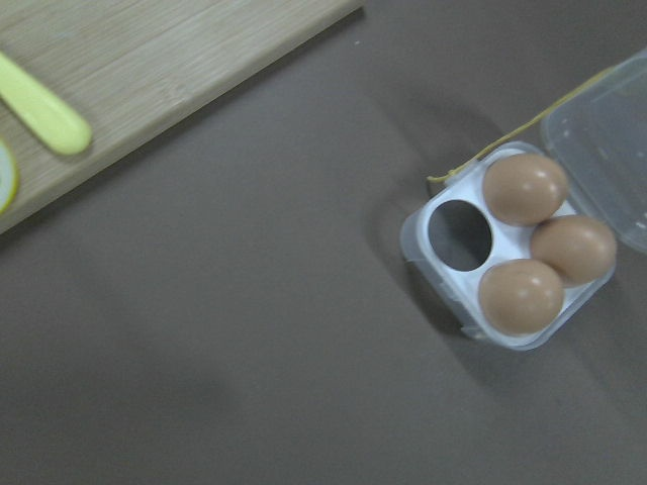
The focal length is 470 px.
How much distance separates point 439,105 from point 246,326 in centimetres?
19.4

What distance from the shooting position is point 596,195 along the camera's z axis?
27.3 centimetres

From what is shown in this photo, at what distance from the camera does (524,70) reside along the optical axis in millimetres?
339

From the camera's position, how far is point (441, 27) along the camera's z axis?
1.086ft

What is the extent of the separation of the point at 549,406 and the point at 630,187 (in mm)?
142

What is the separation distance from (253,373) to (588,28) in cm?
35.2

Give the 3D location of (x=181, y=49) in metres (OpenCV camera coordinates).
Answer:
(-0.083, -0.115, 0.274)

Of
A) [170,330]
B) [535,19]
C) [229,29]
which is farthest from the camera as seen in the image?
[535,19]

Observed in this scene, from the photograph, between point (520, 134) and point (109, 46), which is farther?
point (520, 134)

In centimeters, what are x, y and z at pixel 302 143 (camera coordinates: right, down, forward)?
(-1.3, -6.4, 29.6)

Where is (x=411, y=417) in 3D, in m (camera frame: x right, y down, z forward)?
(0.052, 0.102, 0.279)

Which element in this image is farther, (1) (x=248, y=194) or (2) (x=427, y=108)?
(2) (x=427, y=108)

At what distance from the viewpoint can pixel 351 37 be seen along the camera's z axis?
0.316 meters

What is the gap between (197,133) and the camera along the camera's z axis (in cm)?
28.4

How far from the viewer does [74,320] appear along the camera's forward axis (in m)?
0.253

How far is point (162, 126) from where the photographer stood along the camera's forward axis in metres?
0.271

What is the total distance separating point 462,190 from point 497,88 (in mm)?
113

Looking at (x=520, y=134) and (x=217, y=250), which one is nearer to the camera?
(x=217, y=250)

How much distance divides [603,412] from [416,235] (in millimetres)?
177

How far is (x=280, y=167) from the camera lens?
0.952 ft

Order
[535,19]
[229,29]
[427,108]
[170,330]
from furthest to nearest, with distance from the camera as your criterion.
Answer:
[535,19]
[427,108]
[229,29]
[170,330]

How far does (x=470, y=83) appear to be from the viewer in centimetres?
32.8

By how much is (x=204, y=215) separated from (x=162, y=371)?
9.0 centimetres
